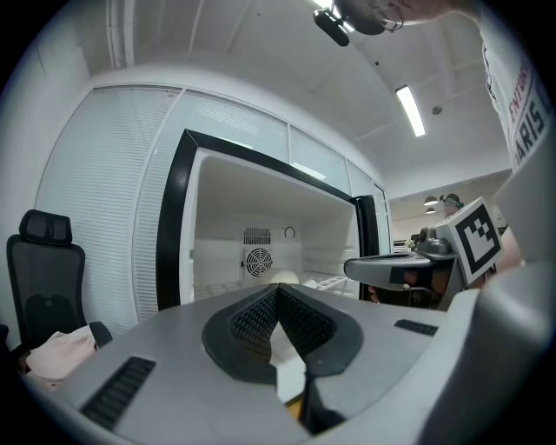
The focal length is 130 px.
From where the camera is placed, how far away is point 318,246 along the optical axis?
397 millimetres

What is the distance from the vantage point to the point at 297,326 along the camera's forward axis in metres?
0.078

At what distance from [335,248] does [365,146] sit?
10.833ft

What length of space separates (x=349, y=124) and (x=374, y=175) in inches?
48.92

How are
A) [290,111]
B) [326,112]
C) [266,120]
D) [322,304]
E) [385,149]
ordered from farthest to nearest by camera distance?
1. [385,149]
2. [326,112]
3. [290,111]
4. [266,120]
5. [322,304]

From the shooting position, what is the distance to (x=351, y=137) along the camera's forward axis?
2150mm

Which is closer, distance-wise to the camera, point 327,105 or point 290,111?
point 290,111

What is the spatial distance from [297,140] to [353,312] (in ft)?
4.987

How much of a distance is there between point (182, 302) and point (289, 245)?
36.0 centimetres

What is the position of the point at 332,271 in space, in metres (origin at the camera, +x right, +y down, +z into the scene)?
(0.155, 0.145, 0.346)

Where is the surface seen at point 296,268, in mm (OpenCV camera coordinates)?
(63, 161, 430)

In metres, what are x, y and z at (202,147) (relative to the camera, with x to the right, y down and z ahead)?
(-0.081, -0.079, 0.118)

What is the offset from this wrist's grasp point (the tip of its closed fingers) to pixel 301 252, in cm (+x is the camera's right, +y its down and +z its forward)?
(7.3, 5.8, 34.1)

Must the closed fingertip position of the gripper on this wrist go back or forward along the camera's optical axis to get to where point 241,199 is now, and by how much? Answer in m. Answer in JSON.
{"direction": "forward", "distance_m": 0.130}

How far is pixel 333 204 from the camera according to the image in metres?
0.290

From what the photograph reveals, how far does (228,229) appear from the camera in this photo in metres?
0.321

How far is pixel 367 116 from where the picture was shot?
193.3cm

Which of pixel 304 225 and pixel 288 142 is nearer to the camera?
pixel 304 225

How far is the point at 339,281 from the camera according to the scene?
285 millimetres

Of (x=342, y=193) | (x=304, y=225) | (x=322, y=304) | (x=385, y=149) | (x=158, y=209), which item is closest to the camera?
(x=322, y=304)

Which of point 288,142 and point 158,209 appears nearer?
point 158,209

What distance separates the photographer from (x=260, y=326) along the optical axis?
7.8 cm

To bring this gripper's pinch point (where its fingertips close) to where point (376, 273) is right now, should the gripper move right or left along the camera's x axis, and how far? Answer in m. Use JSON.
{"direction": "right", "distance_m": 0.098}

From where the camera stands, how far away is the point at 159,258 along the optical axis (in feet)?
0.280

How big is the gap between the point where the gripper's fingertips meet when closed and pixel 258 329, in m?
0.047

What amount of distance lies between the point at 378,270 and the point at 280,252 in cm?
30.7

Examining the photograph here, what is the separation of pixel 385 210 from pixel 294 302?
3.628 metres
